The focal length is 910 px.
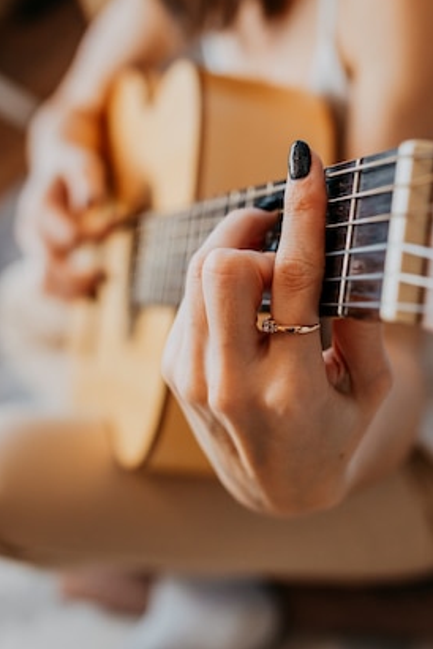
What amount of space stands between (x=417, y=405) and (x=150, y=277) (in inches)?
7.8

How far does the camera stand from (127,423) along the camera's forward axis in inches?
26.4

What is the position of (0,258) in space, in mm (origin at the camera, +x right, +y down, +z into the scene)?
(-382, -118, 1603)

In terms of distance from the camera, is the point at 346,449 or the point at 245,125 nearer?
the point at 346,449

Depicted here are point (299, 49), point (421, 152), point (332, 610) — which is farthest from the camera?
point (332, 610)

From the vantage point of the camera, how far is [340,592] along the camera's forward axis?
33.5 inches

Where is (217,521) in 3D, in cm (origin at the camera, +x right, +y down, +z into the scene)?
(0, 15, 70)

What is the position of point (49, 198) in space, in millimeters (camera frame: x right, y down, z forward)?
(-162, -123, 875)

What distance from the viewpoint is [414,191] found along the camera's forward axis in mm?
314

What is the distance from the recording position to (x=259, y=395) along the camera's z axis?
0.37 m

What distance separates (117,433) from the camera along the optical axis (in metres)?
0.70

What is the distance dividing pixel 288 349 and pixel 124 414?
35cm

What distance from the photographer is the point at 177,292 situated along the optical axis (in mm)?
515

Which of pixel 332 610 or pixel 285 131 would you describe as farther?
pixel 332 610

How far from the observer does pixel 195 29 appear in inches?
32.0

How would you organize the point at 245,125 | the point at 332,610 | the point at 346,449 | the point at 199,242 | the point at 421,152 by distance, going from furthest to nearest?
1. the point at 332,610
2. the point at 245,125
3. the point at 199,242
4. the point at 346,449
5. the point at 421,152

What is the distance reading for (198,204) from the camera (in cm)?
54

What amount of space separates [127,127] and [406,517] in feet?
1.37

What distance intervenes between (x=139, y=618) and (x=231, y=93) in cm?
59

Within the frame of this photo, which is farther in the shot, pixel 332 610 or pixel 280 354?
pixel 332 610

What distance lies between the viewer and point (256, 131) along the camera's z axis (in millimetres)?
562

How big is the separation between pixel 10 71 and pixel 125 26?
1.09m

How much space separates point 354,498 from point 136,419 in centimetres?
18
